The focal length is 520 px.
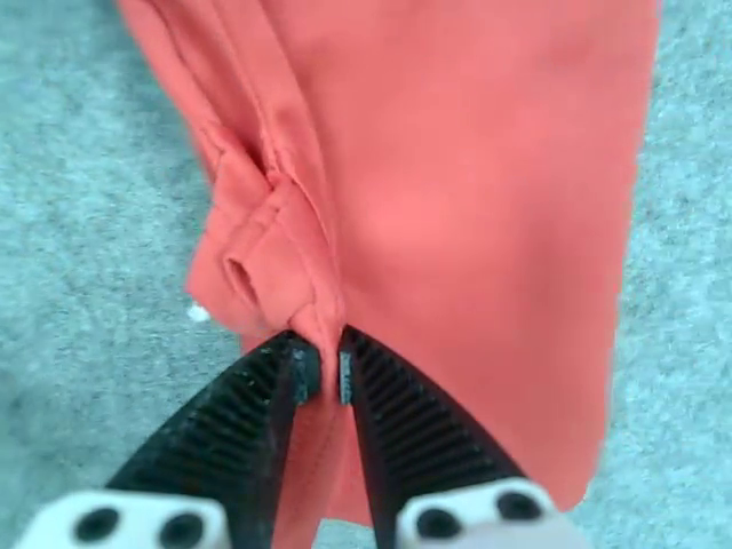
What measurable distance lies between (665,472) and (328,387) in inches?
7.03

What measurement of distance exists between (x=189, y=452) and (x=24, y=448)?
14.1cm

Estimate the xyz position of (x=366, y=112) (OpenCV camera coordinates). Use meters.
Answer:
(0.002, -0.041, 0.138)

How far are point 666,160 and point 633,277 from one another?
4.1cm

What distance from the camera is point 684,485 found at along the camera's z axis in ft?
0.760

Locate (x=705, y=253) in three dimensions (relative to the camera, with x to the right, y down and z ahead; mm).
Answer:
(118, -5, 179)

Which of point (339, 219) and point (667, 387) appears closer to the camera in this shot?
point (339, 219)

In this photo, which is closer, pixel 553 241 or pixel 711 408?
pixel 553 241

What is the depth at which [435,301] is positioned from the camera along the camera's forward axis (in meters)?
0.161

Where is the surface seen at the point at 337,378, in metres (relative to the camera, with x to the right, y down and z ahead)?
(-0.005, 0.028, 0.132)

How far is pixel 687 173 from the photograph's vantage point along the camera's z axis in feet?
0.542

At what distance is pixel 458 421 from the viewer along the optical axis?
9.7 centimetres

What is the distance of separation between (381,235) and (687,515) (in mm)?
214

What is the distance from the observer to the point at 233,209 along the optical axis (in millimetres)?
131

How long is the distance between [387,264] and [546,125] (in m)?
0.059

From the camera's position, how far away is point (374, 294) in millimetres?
158

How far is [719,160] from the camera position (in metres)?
0.164

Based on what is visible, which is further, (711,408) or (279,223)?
(711,408)

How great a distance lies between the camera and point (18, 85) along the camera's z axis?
137mm

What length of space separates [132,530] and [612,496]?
223 mm

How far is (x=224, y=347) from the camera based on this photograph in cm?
17.8
